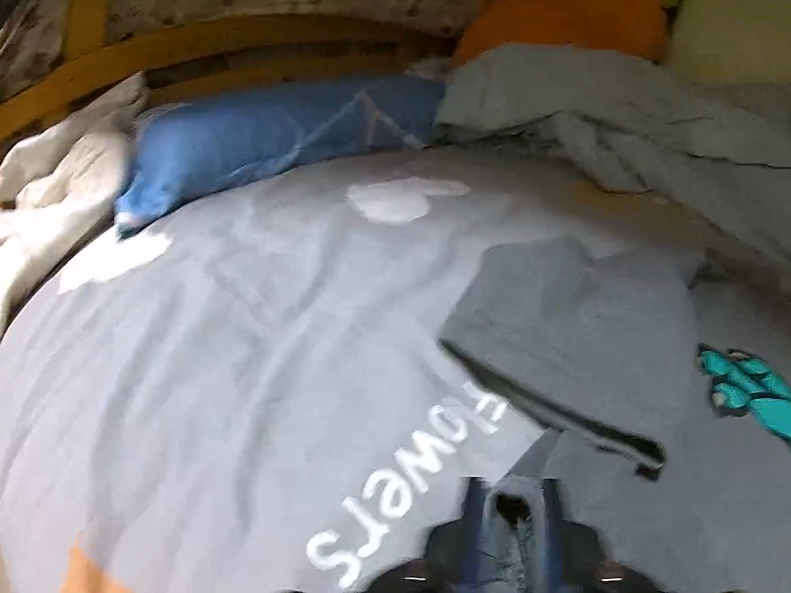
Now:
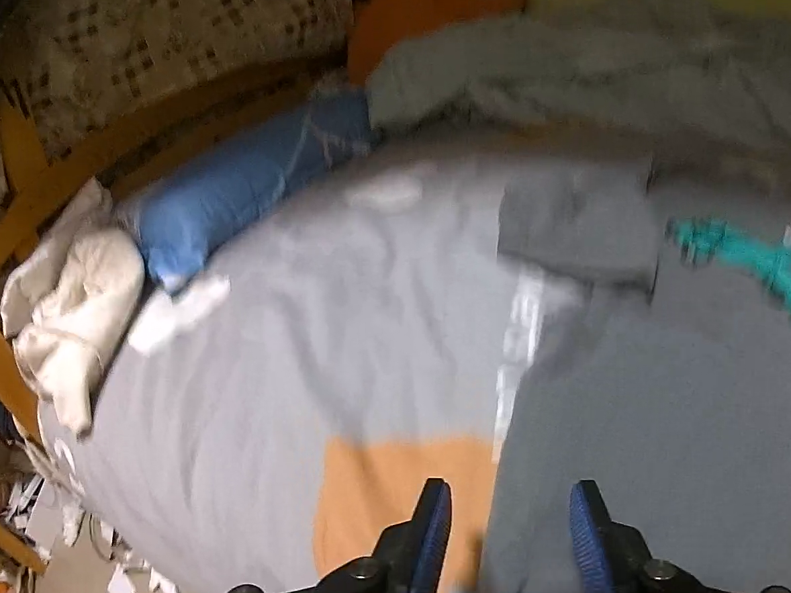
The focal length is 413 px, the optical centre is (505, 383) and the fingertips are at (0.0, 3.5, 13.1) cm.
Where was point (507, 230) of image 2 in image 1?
[468, 303]
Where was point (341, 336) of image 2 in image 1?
[167, 392]
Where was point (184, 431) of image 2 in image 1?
[29, 403]
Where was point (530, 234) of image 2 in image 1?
[497, 320]
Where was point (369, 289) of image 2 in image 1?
[247, 335]
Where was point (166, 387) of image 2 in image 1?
[44, 343]
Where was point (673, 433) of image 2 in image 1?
out of view
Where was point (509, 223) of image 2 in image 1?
[478, 293]
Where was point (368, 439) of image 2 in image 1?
[112, 566]
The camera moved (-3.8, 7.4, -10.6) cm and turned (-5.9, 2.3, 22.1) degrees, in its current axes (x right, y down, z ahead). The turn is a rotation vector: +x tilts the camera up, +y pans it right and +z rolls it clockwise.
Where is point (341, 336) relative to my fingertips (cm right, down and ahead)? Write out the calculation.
Same point in image 1: (167, 392)
Lens distortion: too large to triangulate
Depth by eye ≈ 23.6 cm
Right of the camera ≈ -10.0 cm
Down from the camera ≈ -2.9 cm
Offset = (right, down, depth) - fingertips = (-10.0, -2.9, 23.6) - (0.0, 3.5, 13.1) = (-10.0, -6.4, 10.5) cm
Between the fingers? no
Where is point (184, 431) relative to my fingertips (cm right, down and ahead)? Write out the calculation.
Same point in image 1: (29, 403)
Lens distortion: too large to triangulate
Depth by eye ≈ 20.1 cm
Right of the camera ≈ -20.2 cm
Down from the camera ≈ 3.0 cm
Offset = (right, down, depth) - fingertips = (-20.2, 3.0, 20.1) - (0.0, 3.5, 13.1) = (-20.2, -0.5, 7.0) cm
Between the fingers? no
